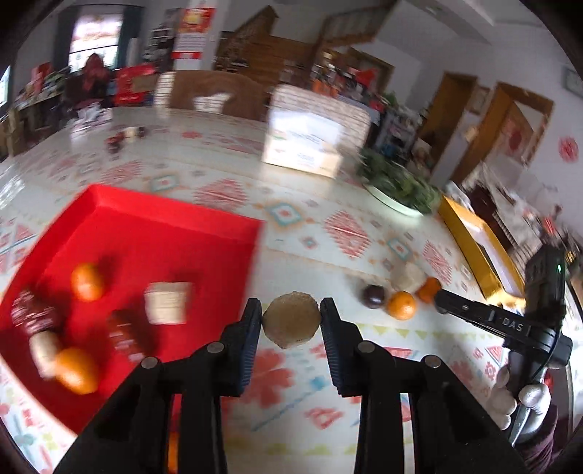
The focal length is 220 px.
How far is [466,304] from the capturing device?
0.17 metres

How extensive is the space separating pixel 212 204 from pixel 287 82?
3416mm

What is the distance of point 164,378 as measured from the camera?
0.06 metres

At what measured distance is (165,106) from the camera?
69.7cm

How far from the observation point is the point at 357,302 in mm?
232

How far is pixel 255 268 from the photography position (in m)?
0.23

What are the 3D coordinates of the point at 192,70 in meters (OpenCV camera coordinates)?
(-0.401, -0.716, 0.639)

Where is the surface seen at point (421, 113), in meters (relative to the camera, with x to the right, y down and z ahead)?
(2.303, -2.349, 2.961)

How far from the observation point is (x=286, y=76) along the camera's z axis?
2.68m

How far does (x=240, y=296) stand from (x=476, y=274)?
1.493 feet

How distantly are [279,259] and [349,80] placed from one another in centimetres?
320.5

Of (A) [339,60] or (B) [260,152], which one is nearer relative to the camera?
(B) [260,152]

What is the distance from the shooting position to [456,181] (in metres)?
2.17

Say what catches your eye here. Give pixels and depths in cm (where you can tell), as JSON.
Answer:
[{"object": "red tray", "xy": [175, 226], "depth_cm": 22.9}, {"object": "small orange fruit", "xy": [86, 282]}, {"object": "pale cut block", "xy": [167, 302], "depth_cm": 14.0}, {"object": "patterned tablecloth", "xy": [364, 233], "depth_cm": 32.8}]

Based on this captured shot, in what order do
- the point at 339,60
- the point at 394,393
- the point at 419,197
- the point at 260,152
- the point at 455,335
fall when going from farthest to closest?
1. the point at 339,60
2. the point at 260,152
3. the point at 419,197
4. the point at 455,335
5. the point at 394,393

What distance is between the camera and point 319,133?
39.3 centimetres

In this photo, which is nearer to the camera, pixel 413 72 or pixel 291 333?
pixel 291 333

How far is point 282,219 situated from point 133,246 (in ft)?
0.62
